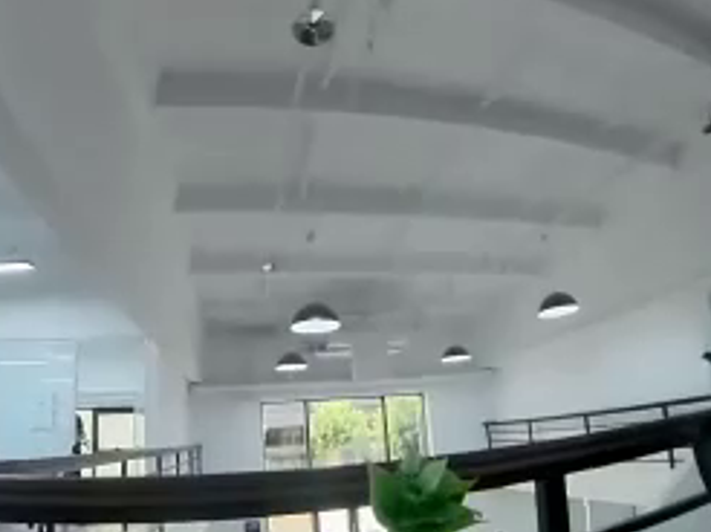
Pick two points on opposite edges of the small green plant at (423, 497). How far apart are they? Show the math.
Real size ≈ 11.1 cm
Endpoints: (379, 522), (460, 477)
Apparent size = √((460 − 379)² + (522 − 477)²) = 93 px
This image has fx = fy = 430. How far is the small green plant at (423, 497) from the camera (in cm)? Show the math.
Depth = focal length × real size / apparent size = 430 × 11.1 / 93 = 51.3 cm
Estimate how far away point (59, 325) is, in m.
4.898
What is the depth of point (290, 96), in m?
3.208
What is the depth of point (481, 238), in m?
5.310
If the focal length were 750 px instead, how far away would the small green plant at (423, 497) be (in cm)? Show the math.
Depth = focal length × real size / apparent size = 750 × 11.1 / 93 = 89.5 cm
